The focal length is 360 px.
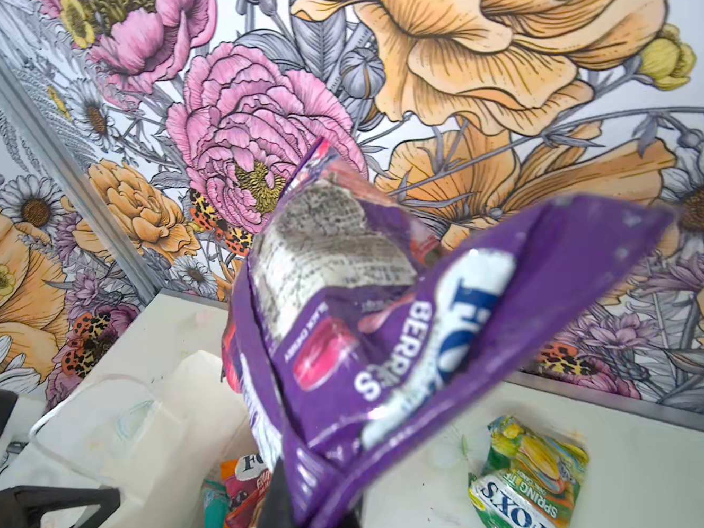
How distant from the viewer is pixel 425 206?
1.557 ft

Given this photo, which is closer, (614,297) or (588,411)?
(614,297)

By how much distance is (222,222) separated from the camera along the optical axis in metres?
0.647

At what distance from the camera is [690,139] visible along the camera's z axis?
0.346 m

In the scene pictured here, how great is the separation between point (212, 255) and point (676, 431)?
0.778 metres

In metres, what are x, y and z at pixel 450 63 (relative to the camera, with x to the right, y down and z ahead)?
(0.092, -0.181, 0.364)

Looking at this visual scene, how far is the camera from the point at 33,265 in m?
0.655

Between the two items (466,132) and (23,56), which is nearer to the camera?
(466,132)

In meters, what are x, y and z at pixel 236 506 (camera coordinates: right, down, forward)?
(-0.133, 0.259, 0.386)

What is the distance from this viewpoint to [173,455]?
35.7 centimetres

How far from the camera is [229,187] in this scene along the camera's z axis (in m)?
0.578

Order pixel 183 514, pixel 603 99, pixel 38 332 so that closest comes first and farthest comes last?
pixel 603 99 → pixel 183 514 → pixel 38 332

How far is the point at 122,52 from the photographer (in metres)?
0.477

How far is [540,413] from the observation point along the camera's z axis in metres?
0.554

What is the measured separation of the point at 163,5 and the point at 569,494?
2.427ft

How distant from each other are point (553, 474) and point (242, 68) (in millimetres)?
600

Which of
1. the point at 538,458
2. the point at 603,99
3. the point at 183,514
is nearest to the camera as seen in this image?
the point at 603,99

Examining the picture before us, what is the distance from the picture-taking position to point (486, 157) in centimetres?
41.1

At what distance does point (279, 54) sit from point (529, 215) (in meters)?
0.430

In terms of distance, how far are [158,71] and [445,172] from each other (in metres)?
0.415

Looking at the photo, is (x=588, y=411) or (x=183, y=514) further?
(x=588, y=411)

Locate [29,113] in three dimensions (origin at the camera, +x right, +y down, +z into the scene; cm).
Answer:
(-62.0, -27.2, 61.3)

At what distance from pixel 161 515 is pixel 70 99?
638 millimetres
